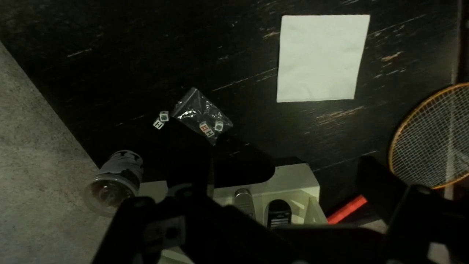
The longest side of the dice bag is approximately 4 inches.
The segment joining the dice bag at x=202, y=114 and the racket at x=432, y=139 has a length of 21 inches.
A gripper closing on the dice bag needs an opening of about 3 inches.
